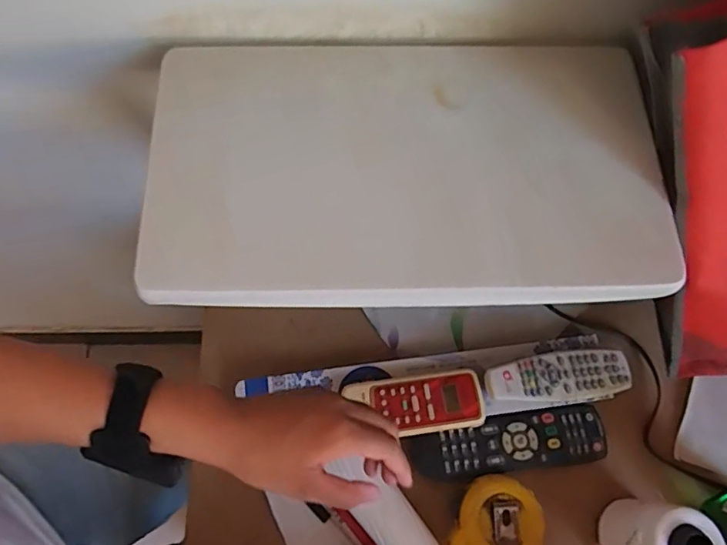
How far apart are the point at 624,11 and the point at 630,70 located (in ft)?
0.140

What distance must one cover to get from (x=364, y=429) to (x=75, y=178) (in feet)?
1.593

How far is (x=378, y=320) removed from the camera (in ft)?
1.822

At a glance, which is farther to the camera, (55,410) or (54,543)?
(54,543)

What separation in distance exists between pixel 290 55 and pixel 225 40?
1.97 inches

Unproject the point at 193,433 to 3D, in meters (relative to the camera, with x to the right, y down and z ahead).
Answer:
(-0.111, 0.105, 0.345)

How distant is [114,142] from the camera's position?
0.554m

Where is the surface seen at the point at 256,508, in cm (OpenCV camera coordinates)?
(-10.1, 22.2, 49.7)

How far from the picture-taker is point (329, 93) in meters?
0.388

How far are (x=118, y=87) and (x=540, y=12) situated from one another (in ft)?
1.162

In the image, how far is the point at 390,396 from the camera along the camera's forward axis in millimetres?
505

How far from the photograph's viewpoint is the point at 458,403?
19.71 inches

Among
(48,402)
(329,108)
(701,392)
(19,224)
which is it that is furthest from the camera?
(19,224)

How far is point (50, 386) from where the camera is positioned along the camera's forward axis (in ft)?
1.067

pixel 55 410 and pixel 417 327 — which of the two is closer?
pixel 55 410

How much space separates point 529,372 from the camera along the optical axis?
507 millimetres

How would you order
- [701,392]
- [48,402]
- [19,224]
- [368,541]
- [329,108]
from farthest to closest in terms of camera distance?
1. [19,224]
2. [701,392]
3. [368,541]
4. [329,108]
5. [48,402]

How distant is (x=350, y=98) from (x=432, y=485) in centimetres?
35.4

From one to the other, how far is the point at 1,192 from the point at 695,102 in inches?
27.96

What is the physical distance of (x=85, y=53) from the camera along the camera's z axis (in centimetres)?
42.1

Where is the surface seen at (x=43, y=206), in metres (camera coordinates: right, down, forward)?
(-0.405, -0.083, 0.671)

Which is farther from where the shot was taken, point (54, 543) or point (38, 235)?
point (38, 235)

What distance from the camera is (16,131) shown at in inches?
21.41
